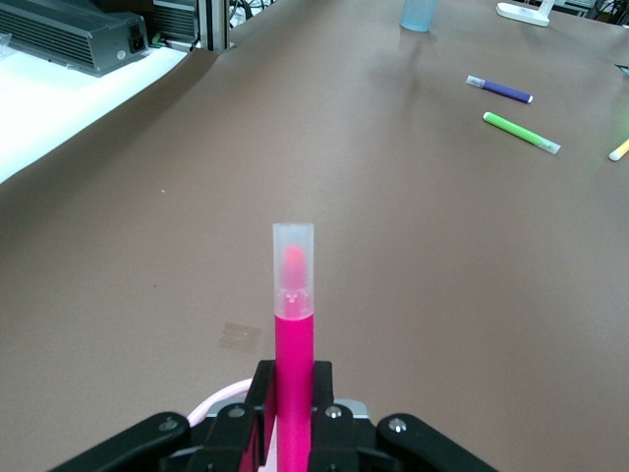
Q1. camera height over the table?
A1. 26.9 centimetres

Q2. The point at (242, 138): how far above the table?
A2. 0.0 centimetres

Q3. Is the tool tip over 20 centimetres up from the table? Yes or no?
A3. No

